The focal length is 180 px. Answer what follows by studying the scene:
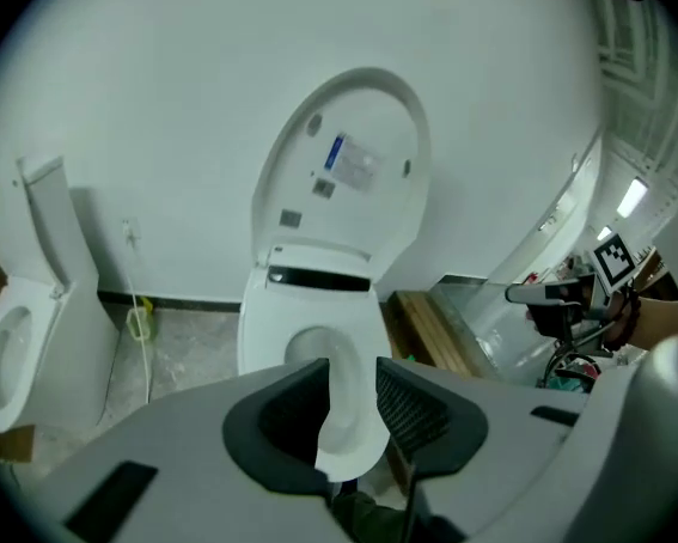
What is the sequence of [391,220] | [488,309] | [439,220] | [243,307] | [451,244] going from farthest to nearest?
[488,309] > [451,244] > [439,220] > [391,220] > [243,307]

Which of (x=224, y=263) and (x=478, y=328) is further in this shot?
(x=478, y=328)

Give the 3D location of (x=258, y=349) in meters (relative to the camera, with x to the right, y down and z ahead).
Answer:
(-0.179, 0.173, 0.369)

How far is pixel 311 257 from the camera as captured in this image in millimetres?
500

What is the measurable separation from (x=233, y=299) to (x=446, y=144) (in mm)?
1048

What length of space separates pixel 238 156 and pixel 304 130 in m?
0.19

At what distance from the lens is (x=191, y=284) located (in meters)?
0.64

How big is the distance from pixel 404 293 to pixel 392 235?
27.10 inches

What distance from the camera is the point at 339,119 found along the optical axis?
1.112 feet

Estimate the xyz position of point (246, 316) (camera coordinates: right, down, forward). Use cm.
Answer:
(-21.5, 10.4, 39.4)

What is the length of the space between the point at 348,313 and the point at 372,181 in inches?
14.63

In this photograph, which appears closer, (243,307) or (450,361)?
(243,307)

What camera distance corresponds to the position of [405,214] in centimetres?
49.5

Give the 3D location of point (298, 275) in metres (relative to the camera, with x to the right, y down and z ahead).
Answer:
(-0.104, 0.011, 0.459)

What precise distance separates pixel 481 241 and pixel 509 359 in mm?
817

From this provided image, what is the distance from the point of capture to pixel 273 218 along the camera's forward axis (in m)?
0.42

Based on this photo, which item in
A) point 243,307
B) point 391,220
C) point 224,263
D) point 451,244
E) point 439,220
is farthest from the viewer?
point 451,244

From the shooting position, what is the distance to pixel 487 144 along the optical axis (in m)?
0.49

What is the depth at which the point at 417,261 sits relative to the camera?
3.064 feet

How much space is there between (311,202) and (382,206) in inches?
7.82

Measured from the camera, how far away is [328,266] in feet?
1.66

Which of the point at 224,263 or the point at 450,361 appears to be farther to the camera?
the point at 450,361

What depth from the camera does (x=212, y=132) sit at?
1.045 ft
